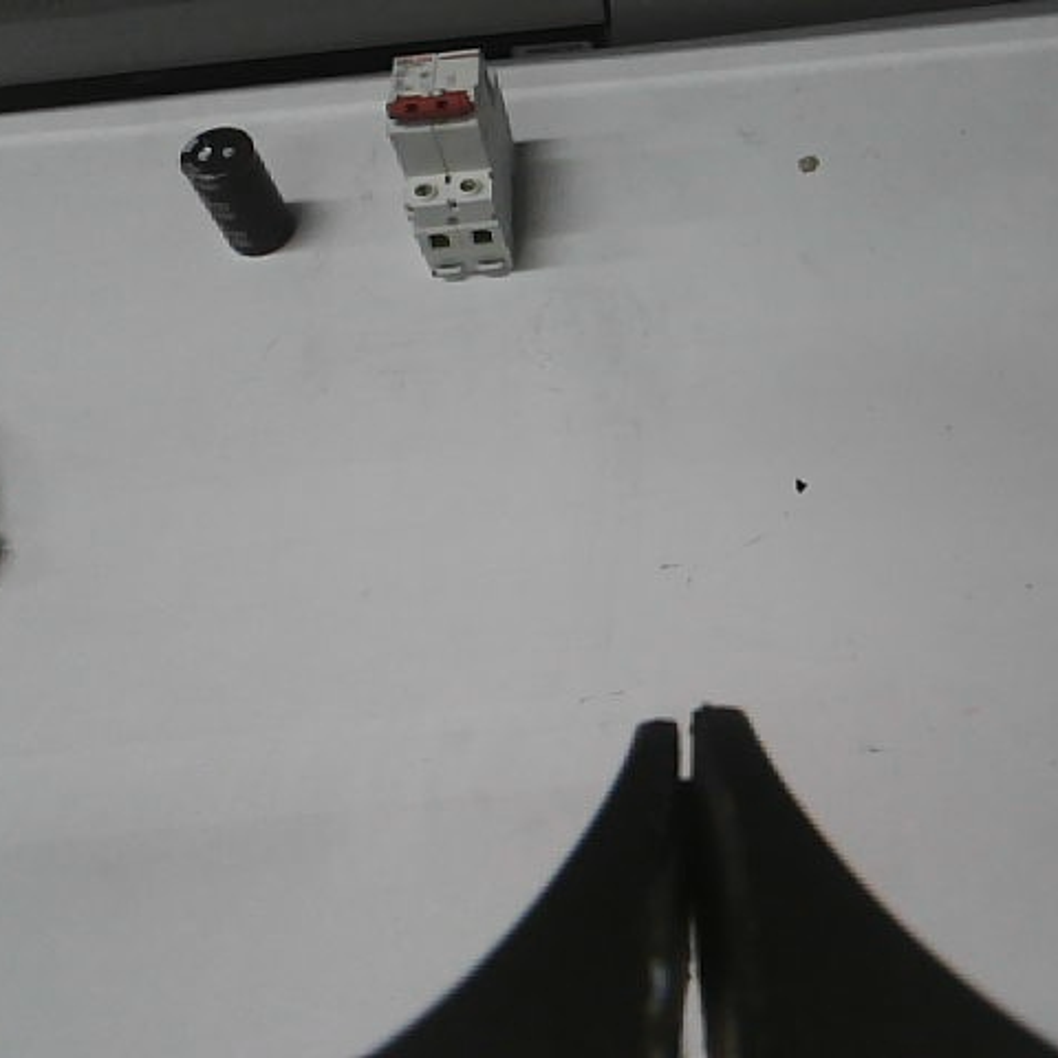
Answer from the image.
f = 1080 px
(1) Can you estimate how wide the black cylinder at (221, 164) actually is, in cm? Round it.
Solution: 3 centimeters
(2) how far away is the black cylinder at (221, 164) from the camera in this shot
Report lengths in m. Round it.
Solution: 0.44 meters
